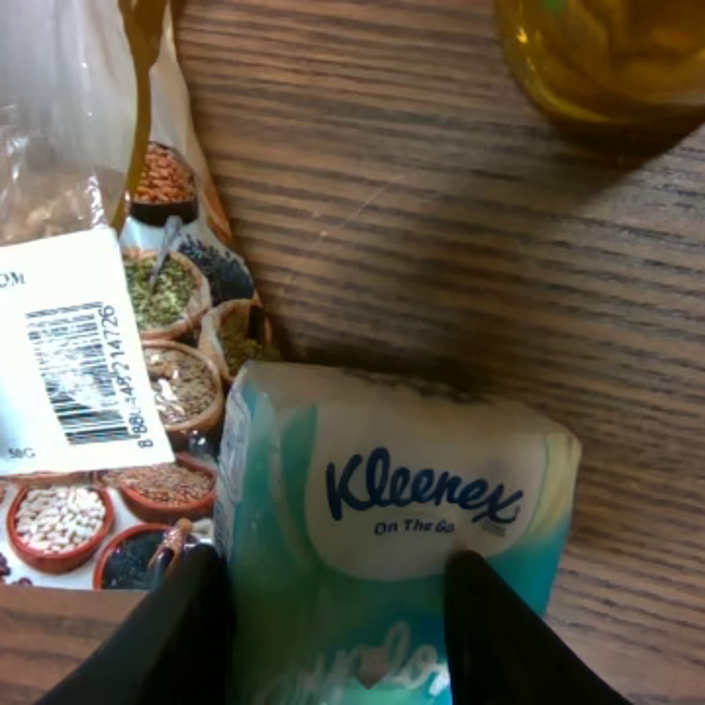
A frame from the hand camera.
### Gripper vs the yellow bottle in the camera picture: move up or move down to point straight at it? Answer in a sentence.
Pointing the TCP at the yellow bottle means moving it in the image up.

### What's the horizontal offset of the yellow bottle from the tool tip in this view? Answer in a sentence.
With respect to the gripper tips, the lateral displacement of the yellow bottle is 4.1 centimeters right.

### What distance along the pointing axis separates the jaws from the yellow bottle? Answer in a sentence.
For the fingertips to be even with the yellow bottle, the arm must advance 1.5 centimeters.

